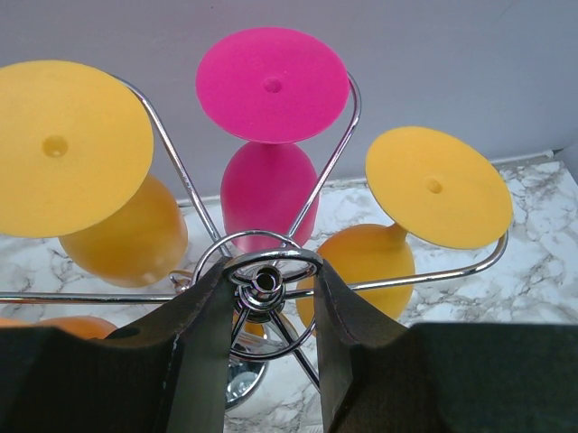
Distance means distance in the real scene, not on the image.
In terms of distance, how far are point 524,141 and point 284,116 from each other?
2.289 ft

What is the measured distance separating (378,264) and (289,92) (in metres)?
0.12

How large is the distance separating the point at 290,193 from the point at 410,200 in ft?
0.29

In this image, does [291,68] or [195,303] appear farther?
[291,68]

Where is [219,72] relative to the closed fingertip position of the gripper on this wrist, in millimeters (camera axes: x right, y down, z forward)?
(-26, -86, 10)

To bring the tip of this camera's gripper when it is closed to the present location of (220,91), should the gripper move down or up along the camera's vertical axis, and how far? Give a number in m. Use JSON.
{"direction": "up", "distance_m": 0.076}

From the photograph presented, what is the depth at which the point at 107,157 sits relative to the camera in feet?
0.44

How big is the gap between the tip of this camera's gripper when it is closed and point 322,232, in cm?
39.4

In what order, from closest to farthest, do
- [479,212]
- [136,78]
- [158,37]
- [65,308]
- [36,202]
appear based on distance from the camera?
[36,202]
[479,212]
[158,37]
[136,78]
[65,308]

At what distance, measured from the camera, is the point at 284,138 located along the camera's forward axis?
0.15 m

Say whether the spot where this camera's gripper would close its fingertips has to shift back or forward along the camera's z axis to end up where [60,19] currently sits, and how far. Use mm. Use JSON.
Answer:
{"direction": "forward", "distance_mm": 74}

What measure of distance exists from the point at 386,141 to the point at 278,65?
2.44 inches

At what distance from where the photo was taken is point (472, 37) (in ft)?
1.12

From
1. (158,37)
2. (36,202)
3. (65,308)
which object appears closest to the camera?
(36,202)

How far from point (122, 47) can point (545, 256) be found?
0.72 meters

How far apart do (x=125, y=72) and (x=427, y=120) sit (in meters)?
0.38

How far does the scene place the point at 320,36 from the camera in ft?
0.95

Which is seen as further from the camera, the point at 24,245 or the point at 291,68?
the point at 24,245

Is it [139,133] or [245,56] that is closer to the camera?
[139,133]

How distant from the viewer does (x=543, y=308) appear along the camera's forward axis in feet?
1.92

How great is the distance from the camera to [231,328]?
0.13 m

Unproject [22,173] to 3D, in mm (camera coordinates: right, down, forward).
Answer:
(-97, -17, 126)

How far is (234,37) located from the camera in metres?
0.17

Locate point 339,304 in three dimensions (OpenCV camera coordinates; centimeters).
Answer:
(1.2, 2.2, 9.3)

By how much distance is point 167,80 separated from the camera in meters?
0.29

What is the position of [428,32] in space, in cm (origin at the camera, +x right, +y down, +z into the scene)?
(12.3, -17.1, 31.7)

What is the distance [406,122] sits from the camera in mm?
468
